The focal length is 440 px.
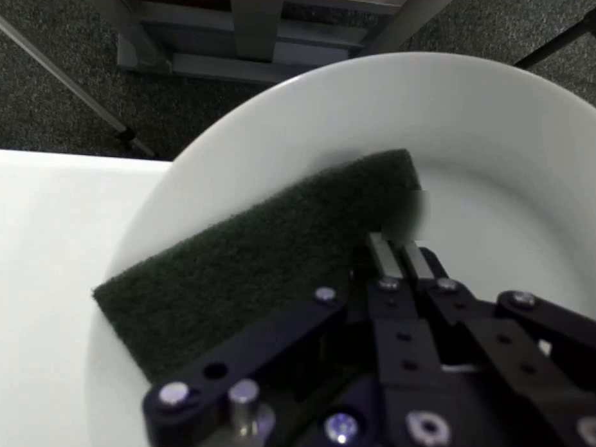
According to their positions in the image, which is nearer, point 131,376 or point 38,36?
point 131,376

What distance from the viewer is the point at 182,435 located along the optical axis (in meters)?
0.08

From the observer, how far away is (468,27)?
1.08 meters

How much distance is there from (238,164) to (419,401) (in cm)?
10.1

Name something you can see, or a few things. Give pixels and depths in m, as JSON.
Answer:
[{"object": "towel", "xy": [244, 268], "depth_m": 0.165}, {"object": "plate", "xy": [419, 102], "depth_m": 0.161}]

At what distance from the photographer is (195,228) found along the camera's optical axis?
158mm

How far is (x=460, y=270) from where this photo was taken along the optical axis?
0.18m

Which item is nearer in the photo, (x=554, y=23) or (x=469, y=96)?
(x=469, y=96)

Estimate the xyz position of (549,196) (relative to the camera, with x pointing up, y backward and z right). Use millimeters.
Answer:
(11, -175, 99)

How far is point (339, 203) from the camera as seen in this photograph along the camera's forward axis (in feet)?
0.56

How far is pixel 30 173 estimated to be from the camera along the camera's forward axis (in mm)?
167

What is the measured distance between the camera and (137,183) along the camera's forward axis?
17.2 centimetres

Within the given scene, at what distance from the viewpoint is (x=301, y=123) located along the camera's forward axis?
15.4 cm

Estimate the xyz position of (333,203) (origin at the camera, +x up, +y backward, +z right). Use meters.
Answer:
(0.008, -0.169, 0.014)

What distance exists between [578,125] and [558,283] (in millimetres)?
65

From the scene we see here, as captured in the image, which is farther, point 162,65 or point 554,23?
point 554,23

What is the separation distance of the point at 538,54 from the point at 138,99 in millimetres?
807

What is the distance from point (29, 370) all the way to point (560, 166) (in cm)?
22.1
